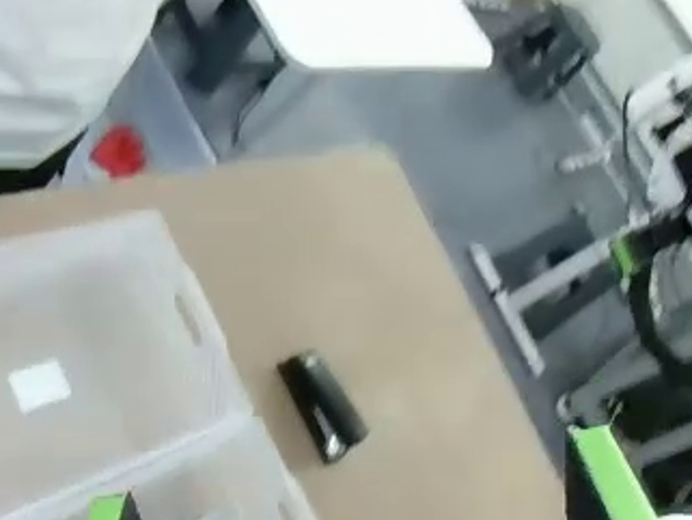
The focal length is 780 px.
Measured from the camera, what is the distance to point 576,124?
384.2 centimetres

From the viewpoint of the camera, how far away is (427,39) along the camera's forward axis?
1369 mm

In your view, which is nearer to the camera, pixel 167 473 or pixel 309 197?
pixel 167 473

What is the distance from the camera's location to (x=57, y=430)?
63.5 cm

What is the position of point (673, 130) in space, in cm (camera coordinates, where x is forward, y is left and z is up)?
(58.8, -26.4, 10.4)

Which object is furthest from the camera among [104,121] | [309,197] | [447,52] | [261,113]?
[261,113]

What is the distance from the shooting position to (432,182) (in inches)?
109.81

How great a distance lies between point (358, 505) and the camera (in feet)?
2.653

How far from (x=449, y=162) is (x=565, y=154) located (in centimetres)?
94.7

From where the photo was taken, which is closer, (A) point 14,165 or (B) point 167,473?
(B) point 167,473

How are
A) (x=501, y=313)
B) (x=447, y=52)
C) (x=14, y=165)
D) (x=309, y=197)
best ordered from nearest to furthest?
(x=14, y=165) < (x=309, y=197) < (x=447, y=52) < (x=501, y=313)

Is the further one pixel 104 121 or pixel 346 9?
pixel 104 121

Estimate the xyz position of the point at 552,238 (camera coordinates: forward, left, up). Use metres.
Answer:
(2.733, -0.739, 0.076)

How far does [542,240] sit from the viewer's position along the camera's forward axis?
2.755 m

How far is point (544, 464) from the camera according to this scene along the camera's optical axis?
1.039 meters

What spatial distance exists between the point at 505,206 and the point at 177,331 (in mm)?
2465

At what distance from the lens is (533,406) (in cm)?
253.2

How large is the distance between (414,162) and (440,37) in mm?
1369

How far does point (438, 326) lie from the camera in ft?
3.365

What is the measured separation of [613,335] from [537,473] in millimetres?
2191

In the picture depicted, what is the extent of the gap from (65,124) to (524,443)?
72.1cm

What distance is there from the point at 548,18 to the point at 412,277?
2795mm

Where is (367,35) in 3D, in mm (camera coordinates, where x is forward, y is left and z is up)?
(1246, -36, 366)
